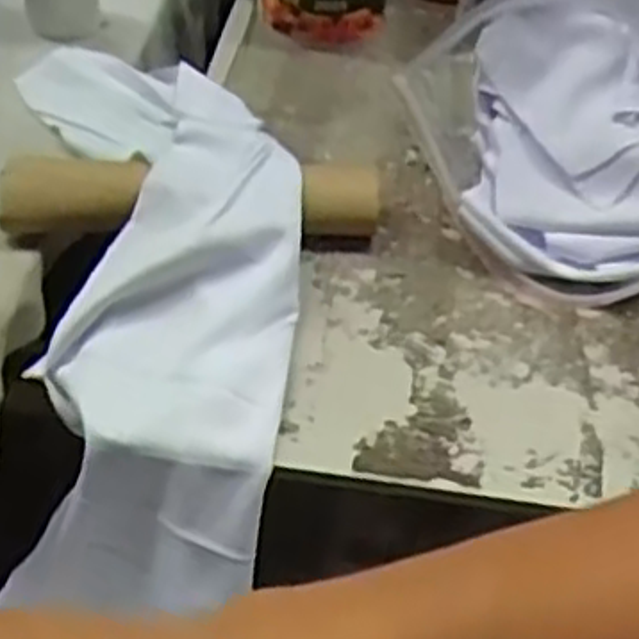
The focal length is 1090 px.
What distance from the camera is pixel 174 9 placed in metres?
0.713

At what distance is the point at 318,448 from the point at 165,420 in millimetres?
66

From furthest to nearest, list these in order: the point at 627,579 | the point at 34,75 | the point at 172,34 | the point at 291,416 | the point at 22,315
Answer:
the point at 172,34
the point at 34,75
the point at 22,315
the point at 291,416
the point at 627,579

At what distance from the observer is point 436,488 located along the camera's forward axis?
0.456 m

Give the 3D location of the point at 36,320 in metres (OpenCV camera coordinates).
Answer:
(-0.139, 0.000, 0.543)

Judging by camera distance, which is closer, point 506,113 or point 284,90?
point 506,113

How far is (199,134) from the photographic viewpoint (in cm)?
54.2

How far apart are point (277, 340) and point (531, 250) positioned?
0.139 metres

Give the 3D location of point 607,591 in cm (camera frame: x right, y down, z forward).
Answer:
(8.1, 7.6, 30.2)

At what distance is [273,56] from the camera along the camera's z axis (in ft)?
2.215

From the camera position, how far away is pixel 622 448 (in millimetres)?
475

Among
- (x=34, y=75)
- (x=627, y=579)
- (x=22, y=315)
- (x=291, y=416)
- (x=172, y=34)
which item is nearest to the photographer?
(x=627, y=579)

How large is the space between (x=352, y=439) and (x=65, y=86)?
290mm

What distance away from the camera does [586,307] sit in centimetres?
52.6

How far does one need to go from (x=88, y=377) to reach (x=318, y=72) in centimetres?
27.6

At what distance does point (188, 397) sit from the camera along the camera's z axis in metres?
0.471

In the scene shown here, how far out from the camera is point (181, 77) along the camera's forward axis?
62.1 centimetres

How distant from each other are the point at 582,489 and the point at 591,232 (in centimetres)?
14.2

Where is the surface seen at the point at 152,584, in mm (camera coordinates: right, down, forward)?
(-75, 119, 493)

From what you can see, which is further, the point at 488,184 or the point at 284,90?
the point at 284,90

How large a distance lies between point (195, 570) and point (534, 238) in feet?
0.752

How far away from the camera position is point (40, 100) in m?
0.619

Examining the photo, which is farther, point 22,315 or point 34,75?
point 34,75
